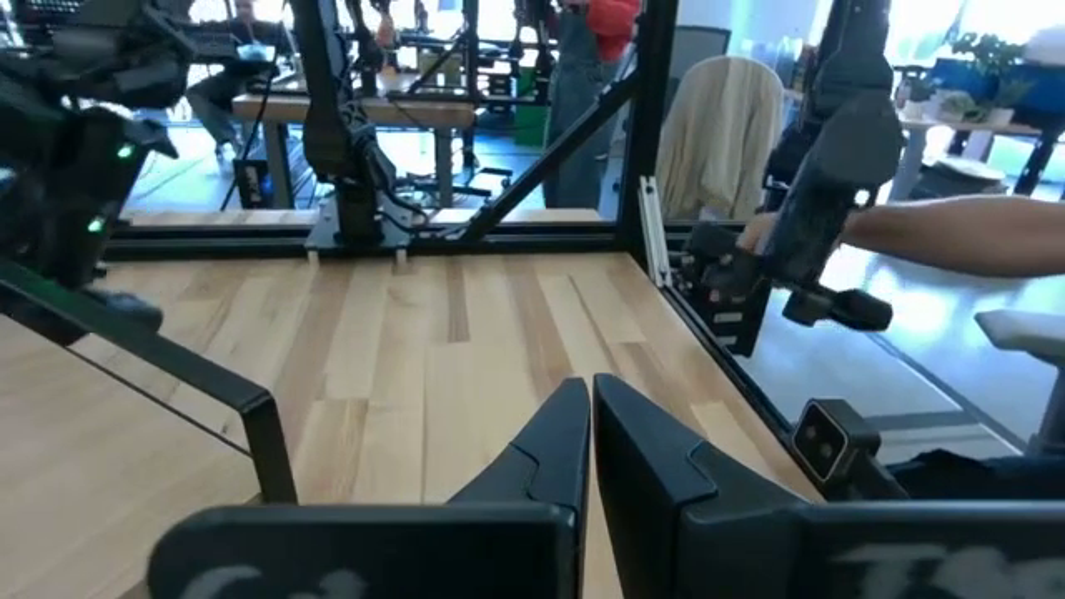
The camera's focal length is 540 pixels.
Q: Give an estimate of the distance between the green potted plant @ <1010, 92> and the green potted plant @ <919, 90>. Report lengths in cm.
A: about 42.0 cm
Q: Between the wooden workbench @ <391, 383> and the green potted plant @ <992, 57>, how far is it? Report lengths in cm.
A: about 386.3 cm
